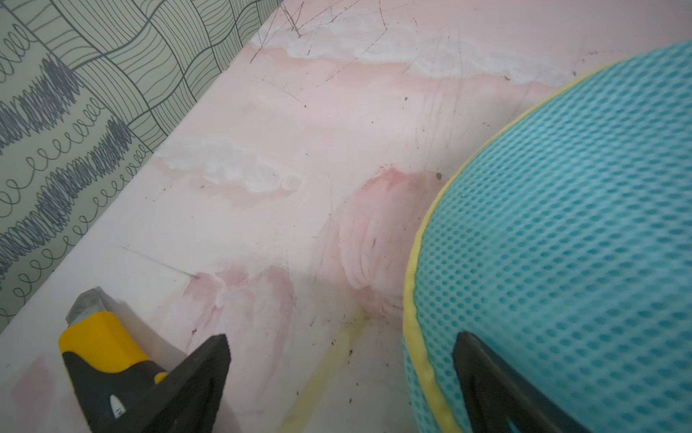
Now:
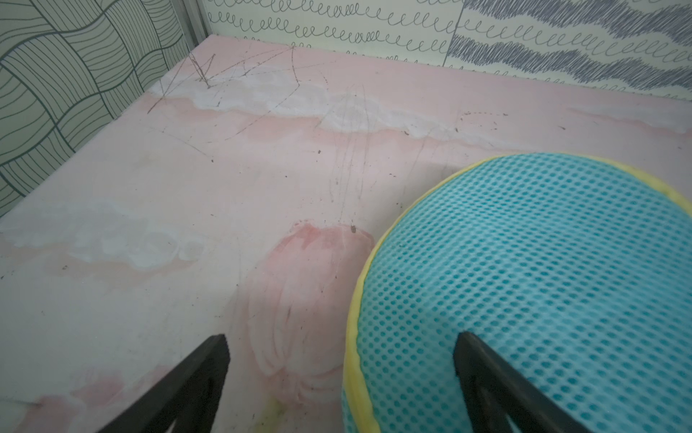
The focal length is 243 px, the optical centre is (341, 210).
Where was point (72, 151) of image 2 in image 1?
[194, 99]
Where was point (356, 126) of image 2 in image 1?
[447, 71]
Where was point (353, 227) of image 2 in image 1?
[438, 174]
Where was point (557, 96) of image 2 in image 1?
out of view
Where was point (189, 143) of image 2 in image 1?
[285, 90]
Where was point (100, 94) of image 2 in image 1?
[211, 48]
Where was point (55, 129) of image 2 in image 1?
[183, 79]
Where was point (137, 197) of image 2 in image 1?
[247, 136]
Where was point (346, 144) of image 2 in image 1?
[435, 91]
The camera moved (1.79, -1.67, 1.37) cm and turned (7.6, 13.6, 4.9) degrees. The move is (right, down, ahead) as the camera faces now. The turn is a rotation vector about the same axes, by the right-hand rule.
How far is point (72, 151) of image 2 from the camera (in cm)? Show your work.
Same point in image 1: (194, 99)
Lens distortion: small, but non-square pixels can throw off triangulation
Depth ≈ 26.1 cm
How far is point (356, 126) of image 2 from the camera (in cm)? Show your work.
Same point in image 1: (447, 71)
Lens distortion: small, but non-square pixels can throw off triangulation
Depth ≈ 25.9 cm
